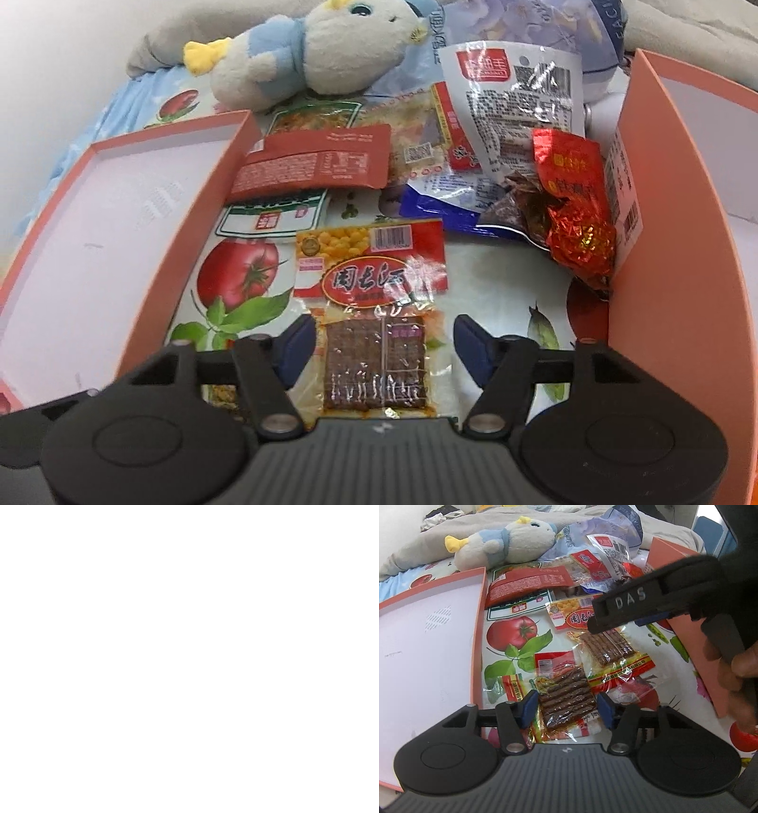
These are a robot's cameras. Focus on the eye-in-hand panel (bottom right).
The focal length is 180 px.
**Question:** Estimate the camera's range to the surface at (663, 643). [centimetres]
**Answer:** ~23 centimetres

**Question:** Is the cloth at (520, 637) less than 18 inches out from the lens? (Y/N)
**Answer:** Y

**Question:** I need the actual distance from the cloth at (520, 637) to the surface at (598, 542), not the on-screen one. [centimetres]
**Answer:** ~21 centimetres

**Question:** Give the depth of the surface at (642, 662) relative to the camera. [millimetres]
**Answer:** ~199 millimetres

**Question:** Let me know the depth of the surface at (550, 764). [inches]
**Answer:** ~2 inches

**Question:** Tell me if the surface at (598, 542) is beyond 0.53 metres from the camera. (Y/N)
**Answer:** N

